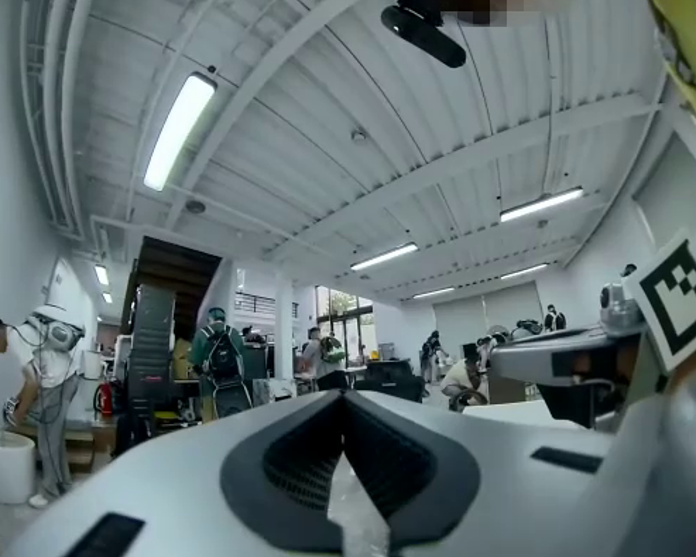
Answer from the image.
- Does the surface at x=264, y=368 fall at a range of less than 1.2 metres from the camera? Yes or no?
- No.
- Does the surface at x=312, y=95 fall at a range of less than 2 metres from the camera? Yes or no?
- Yes.
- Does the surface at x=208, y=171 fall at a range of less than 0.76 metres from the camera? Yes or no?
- No.
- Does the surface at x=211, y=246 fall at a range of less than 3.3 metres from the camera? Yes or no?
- Yes.
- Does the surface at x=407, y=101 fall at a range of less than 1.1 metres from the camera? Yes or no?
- No.
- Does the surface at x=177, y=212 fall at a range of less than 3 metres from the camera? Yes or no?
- Yes.
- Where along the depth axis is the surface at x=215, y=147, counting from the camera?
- About 1.35 metres.
